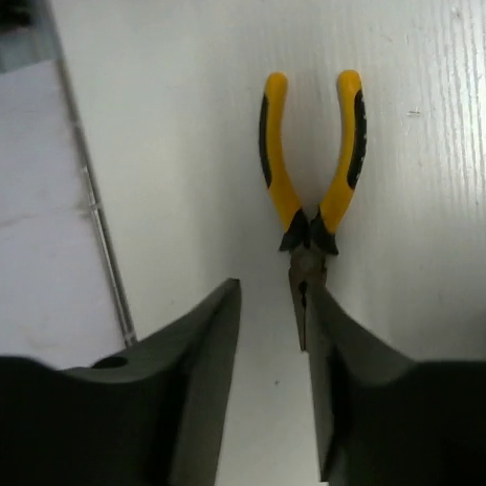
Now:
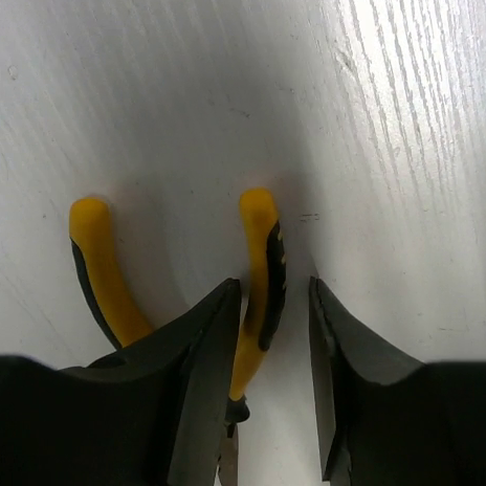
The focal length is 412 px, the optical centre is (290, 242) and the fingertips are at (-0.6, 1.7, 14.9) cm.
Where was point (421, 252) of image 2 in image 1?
[485, 153]
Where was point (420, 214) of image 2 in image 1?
out of view
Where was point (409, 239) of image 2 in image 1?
[478, 140]
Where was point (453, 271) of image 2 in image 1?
out of view
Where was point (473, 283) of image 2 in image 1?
out of view
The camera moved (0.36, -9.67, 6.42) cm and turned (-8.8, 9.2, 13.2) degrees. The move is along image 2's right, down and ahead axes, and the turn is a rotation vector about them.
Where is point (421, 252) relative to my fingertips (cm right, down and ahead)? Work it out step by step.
Same point in image 1: (485, 153)
Lens distortion: small
Without the rotation = (485, 153) rotated by (8.8, -9.2, -13.2) degrees = (386, 56)
Shift in y = 56 - 252 = -196 px
Pixels from centre = 56 - 242 = -186 px
Depth = (focal length * move down - pixels from centre * move ahead) / shift = (412 * (-9.67) - (-186) * 6.42) / (-196) = (-3984.04 - (-1194.12)) / (-196) = -2789.92 / (-196) = 14.2 cm
Right of the camera = (x - centre x) * depth / focal length = (421 - 290) * 14.2 / 412 = 4.5 cm
Down from the camera = (y - centre y) * depth / focal length = (252 - 242) * 14.2 / 412 = 0.3 cm
From the fingertips = (right, down, depth) - fingertips = (4.5, 0.3, 14.2) - (-0.6, 1.7, 14.9) = (5.1, -1.4, -0.7) cm
Is that point where the fingertips would close? no
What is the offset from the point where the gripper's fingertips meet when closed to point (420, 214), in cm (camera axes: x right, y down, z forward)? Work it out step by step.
Same point in image 1: out of view, so can't triangulate
Depth ≈ 13.4 cm
Right of the camera = (x - centre x) * depth / focal length = (420 - 290) * 13.4 / 412 = 4.2 cm
Down from the camera = (y - centre y) * depth / focal length = (214 - 242) * 13.4 / 412 = -0.9 cm
From the fingertips = (right, down, depth) - fingertips = (4.2, -0.9, 13.4) - (-0.6, 1.7, 14.9) = (4.8, -2.6, -1.5) cm
Is that point where the fingertips would close? no
